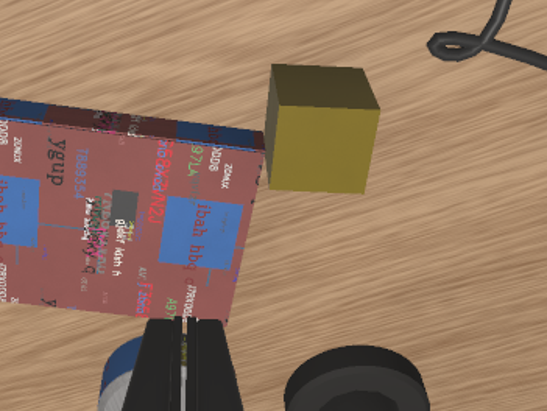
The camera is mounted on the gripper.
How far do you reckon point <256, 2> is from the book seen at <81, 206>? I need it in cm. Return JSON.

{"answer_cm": 13.5}

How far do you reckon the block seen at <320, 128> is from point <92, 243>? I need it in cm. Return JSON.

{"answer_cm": 14.1}

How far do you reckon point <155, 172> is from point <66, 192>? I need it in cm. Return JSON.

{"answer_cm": 4.7}

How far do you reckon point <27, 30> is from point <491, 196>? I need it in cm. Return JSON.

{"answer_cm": 25.8}

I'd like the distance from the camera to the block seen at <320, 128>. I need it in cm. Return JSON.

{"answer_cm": 33.4}

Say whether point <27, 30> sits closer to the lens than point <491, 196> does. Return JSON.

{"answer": true}

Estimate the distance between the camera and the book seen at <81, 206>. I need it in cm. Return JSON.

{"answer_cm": 37.7}

